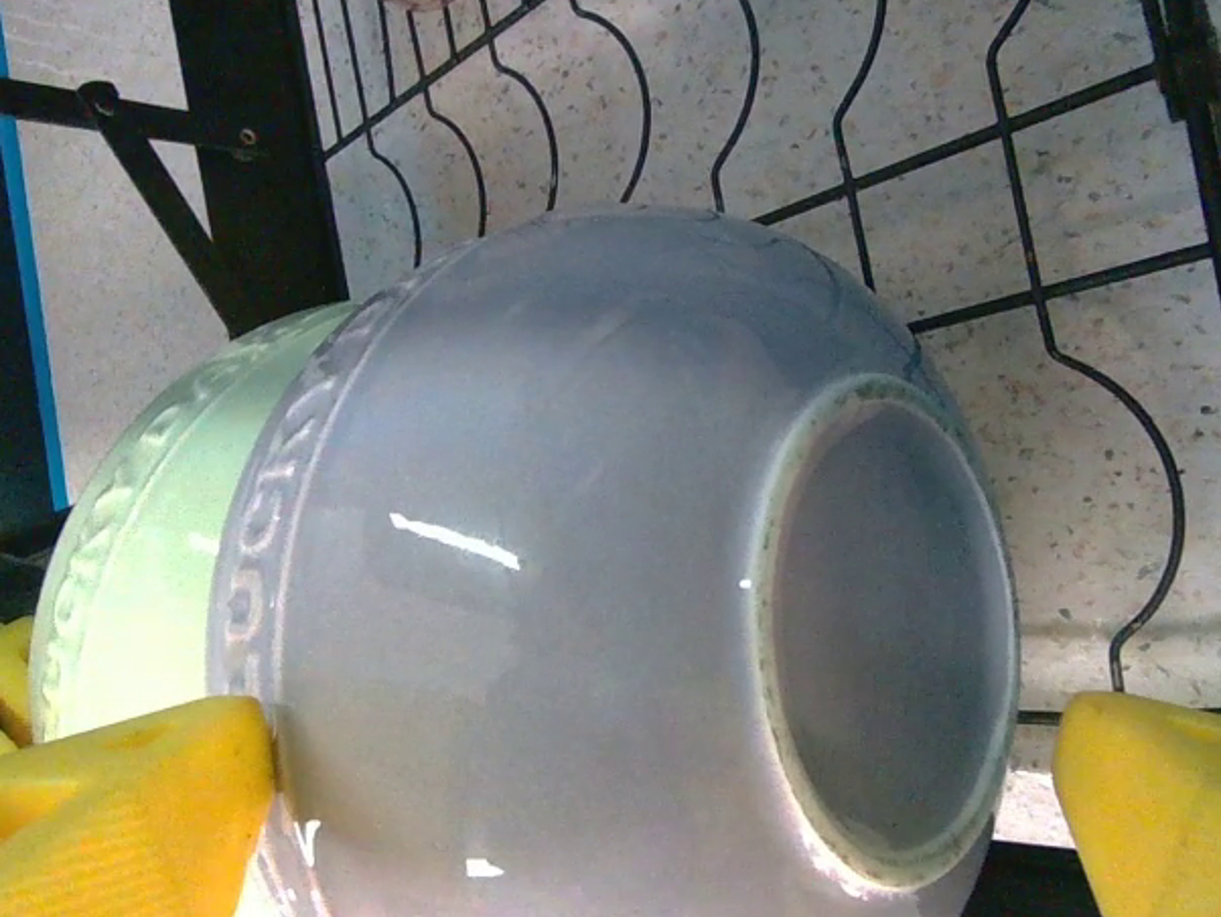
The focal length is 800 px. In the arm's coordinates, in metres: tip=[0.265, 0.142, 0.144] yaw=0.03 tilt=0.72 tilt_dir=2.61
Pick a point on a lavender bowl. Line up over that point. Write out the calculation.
Lavender bowl: pixel (589, 595)
Spot straight below the gripper: (663, 735)
Offset right in the picture ≈ -0.001 m
Offset up in the picture ≈ 0.020 m
Picture right, in the arm's axes = (cos(yaw), sin(yaw)) = (cos(0.03), sin(0.03)) = (1.000, 0.030)
Picture up, in the arm's axes = (-sin(yaw), cos(yaw)) = (-0.030, 1.000)
Move = offset right * picture right + offset up * picture up = -0.001 * (1.000, 0.030) + 0.020 * (-0.030, 1.000) = (-0.002, 0.020) m
New position = tip + move = (0.265, 0.142) + (-0.002, 0.020) = (0.263, 0.162) m
Length of the move = sqrt((-0.002)^2 + 0.020^2) = 0.02010 m
Lined up to begin with (within 0.02 m)? 0.02010 >= 0.02, so no
